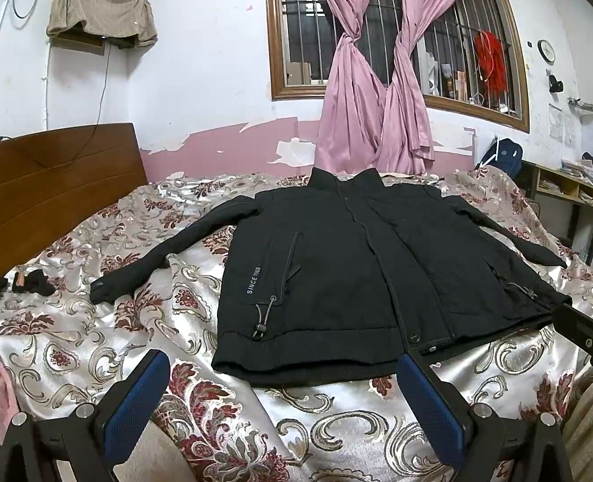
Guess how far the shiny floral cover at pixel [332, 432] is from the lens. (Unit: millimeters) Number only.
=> 199
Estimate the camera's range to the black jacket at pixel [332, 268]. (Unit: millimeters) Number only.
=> 341
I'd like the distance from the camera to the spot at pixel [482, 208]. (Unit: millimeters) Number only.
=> 1018
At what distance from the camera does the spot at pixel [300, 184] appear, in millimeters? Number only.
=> 1188
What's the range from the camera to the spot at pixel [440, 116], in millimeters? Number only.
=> 1351
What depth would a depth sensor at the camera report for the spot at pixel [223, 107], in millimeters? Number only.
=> 1406
